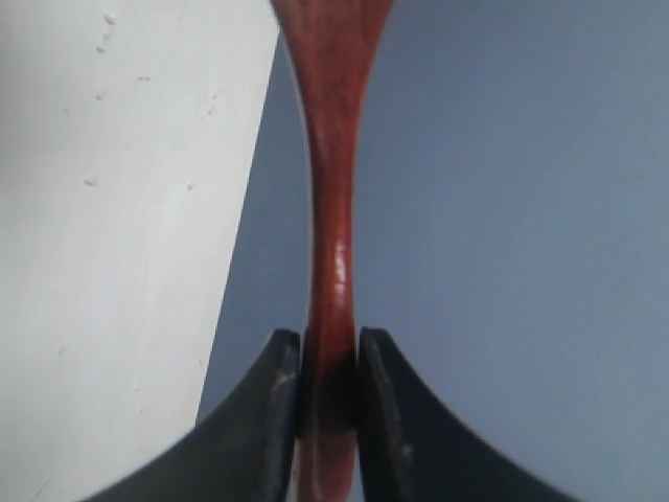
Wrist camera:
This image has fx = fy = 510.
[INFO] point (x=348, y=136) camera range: 10.0 centimetres
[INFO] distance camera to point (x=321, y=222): 10.2 centimetres
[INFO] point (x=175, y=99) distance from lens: 22.0 centimetres
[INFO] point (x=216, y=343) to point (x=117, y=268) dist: 12.6 centimetres
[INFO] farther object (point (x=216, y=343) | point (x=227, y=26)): point (x=216, y=343)
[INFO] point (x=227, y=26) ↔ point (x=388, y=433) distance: 20.8 centimetres
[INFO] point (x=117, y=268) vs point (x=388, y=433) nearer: point (x=388, y=433)
